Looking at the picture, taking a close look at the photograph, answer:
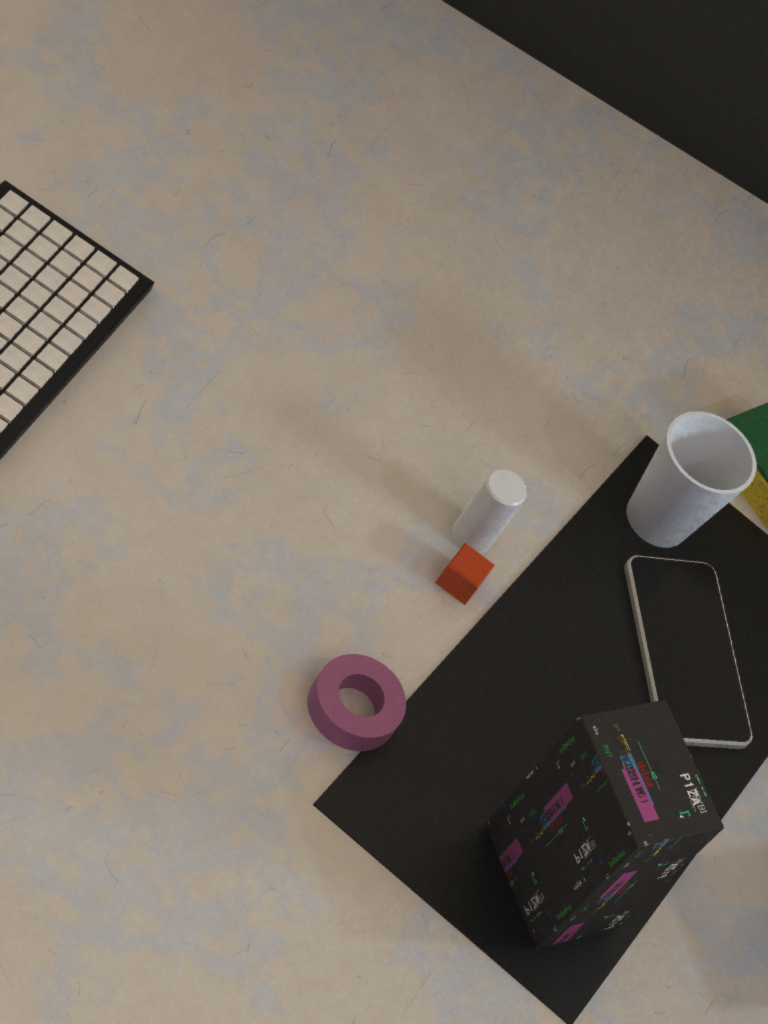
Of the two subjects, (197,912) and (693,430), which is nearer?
(197,912)

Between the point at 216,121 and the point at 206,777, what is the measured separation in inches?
22.26

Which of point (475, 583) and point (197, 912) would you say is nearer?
point (197, 912)

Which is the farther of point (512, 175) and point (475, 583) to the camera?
point (512, 175)

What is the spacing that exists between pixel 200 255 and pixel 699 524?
0.413 meters

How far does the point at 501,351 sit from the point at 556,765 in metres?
0.429

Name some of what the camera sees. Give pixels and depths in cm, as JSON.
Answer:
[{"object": "cylinder", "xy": [489, 510], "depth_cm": 167.0}]

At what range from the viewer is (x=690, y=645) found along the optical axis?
1.724 m

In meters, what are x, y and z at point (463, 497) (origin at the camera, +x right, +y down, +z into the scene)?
(0.057, -0.010, 1.737)

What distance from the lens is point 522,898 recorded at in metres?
1.558

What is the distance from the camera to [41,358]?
164.9cm

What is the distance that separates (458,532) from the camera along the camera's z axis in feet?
5.592

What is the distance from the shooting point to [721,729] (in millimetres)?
1692

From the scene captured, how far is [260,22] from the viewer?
1.931m

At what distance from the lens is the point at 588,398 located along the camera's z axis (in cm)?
183.4

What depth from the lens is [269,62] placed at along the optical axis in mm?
1910

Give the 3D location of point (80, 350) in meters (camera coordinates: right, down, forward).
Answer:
(-0.209, -0.111, 1.668)

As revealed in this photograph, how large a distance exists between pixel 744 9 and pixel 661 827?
0.754 meters
